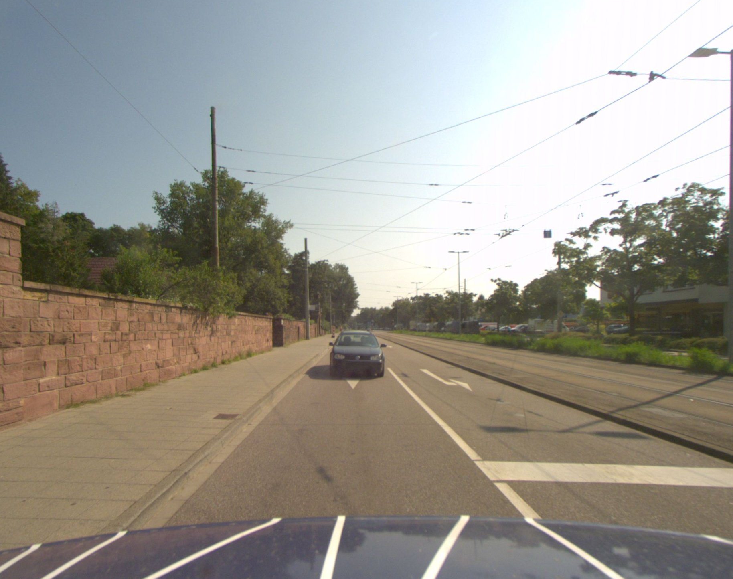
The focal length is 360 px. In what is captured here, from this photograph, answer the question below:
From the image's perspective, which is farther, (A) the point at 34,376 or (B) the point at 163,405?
(B) the point at 163,405

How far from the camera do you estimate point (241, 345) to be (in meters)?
14.7

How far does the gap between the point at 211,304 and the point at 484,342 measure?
85.0 feet

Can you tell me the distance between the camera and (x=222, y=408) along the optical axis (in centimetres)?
639

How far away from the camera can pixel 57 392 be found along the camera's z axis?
17.3 ft

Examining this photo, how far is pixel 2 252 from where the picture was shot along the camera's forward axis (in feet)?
15.0

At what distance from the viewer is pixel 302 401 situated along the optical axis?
7784mm

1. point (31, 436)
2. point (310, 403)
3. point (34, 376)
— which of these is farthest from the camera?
point (310, 403)

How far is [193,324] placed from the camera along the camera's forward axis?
404 inches

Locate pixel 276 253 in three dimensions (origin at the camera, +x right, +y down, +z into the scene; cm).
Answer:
(-1123, -425, 4507)

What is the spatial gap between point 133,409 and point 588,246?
1376 inches

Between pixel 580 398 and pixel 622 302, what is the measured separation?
114 ft

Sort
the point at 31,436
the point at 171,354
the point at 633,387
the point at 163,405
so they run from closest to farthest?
1. the point at 31,436
2. the point at 163,405
3. the point at 171,354
4. the point at 633,387

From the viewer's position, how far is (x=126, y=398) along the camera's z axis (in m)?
6.92

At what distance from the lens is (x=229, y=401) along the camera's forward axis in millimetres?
7075

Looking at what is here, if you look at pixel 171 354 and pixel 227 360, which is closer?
pixel 171 354

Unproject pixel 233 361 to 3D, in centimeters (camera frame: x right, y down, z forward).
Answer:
(-520, 278, 1360)

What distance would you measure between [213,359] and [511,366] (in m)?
11.8

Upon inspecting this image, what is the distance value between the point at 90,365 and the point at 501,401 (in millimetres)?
8518

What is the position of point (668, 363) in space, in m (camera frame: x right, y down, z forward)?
(10.94, 2.79, 13.92)

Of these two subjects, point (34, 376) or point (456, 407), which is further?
point (456, 407)

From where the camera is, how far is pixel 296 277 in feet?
166

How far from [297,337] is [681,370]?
2568 centimetres
